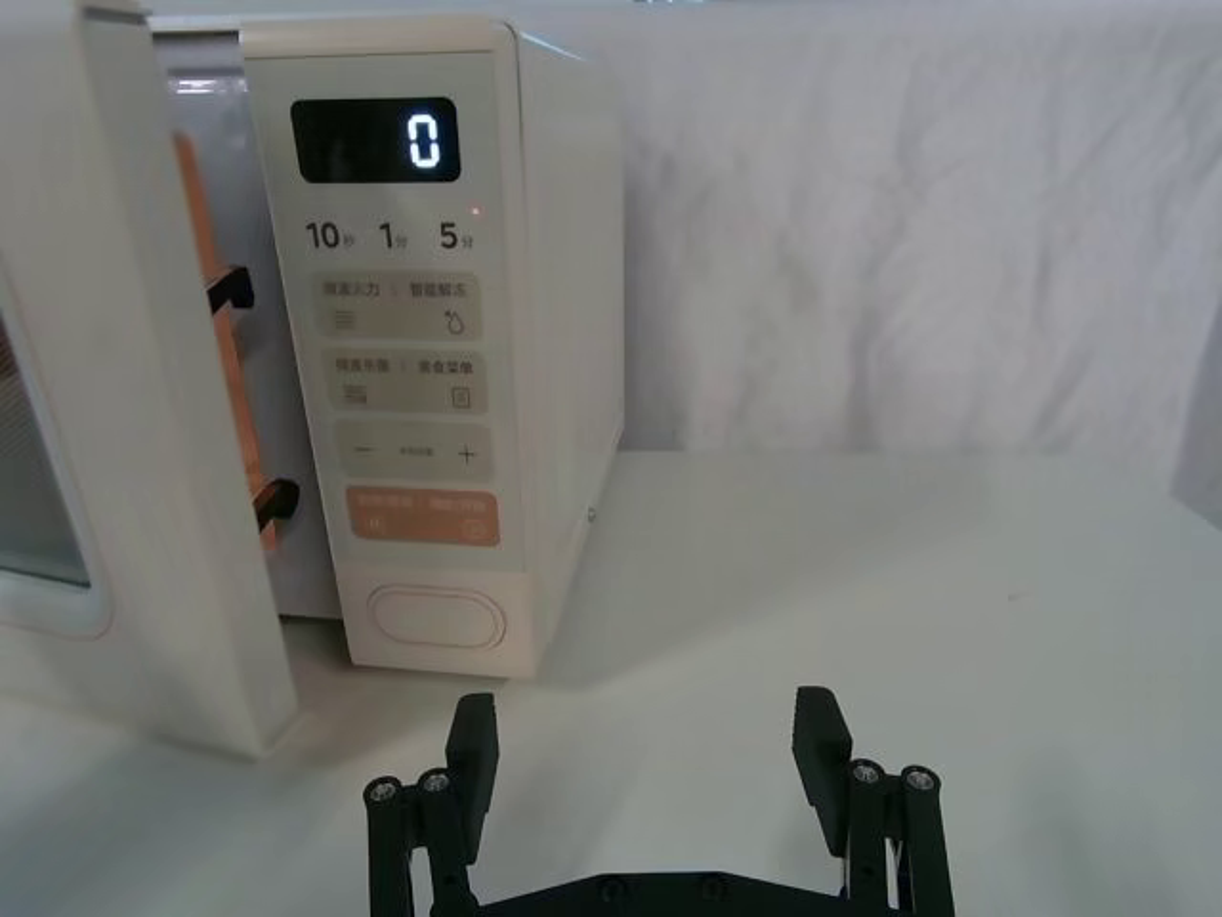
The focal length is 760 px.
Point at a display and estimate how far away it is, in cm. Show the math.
Pixel: (354, 142)
Endpoints: (294, 140), (457, 140)
Size in pixels = 457 - 294 = 163 px
Actual size: about 5.1 cm
Depth = focal length * actual size / size in pixels = 760 * 5.1 / 163 = 23.8 cm
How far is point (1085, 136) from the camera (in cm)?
51.7
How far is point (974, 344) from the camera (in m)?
0.582
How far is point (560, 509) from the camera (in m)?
0.327
